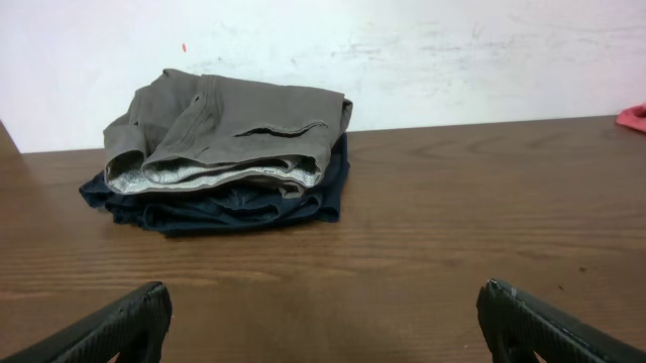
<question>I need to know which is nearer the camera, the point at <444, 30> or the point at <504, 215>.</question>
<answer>point at <504, 215></answer>
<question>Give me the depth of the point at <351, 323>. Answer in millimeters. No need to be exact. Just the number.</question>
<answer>276</answer>
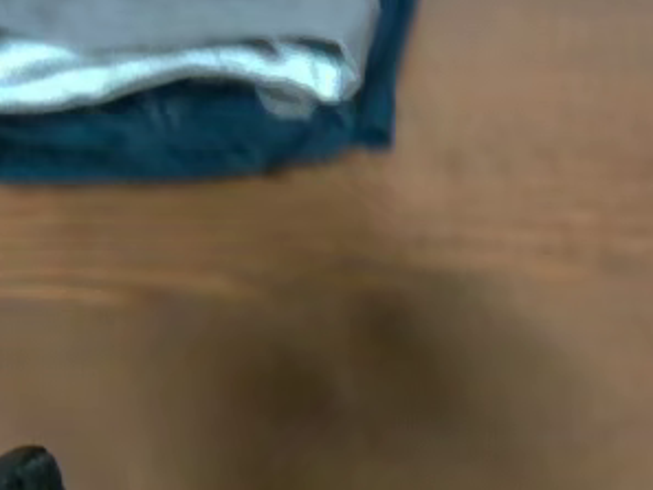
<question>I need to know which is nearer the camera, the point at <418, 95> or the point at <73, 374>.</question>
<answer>point at <73, 374></answer>
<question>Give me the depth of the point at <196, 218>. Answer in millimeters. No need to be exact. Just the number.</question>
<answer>369</answer>
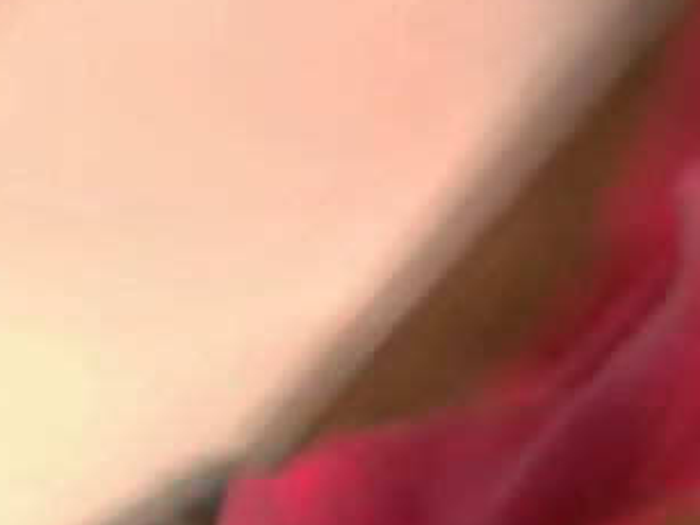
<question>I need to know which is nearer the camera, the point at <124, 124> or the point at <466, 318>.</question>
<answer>point at <124, 124></answer>
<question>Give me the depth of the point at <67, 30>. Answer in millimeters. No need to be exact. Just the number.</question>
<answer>426</answer>
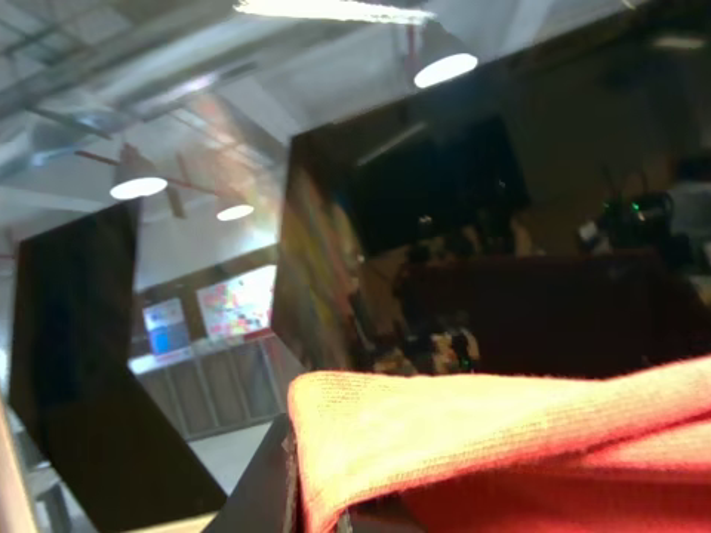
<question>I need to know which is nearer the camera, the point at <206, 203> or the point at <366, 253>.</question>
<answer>point at <366, 253></answer>
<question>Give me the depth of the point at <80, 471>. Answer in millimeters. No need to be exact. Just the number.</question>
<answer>617</answer>
